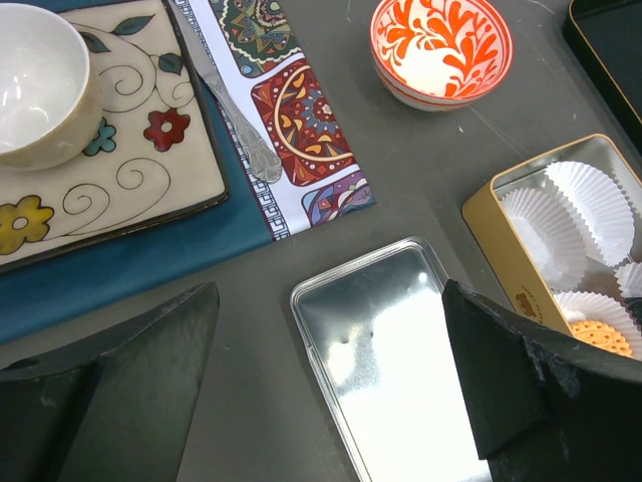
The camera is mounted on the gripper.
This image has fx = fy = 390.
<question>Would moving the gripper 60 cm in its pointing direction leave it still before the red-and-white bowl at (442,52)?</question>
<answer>No.</answer>
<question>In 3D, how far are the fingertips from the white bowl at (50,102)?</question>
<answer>I'd put it at 295 mm.</answer>
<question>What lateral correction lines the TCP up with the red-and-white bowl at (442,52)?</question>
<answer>It's 101 mm to the right.</answer>
